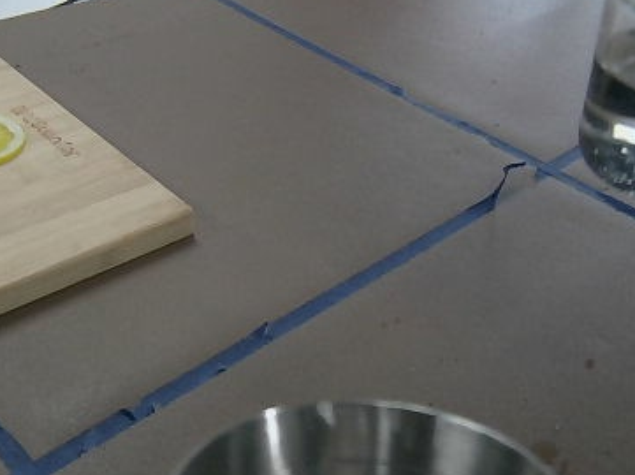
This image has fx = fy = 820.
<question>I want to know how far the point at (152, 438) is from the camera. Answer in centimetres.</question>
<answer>34.3</answer>
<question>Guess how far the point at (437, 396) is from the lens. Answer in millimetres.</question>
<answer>384</answer>
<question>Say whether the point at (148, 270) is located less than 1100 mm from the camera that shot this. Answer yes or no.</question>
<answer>yes</answer>
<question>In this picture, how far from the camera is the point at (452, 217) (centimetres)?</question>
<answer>50.8</answer>
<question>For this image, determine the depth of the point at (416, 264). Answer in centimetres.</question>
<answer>46.5</answer>
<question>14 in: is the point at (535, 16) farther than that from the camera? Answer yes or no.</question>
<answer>yes</answer>
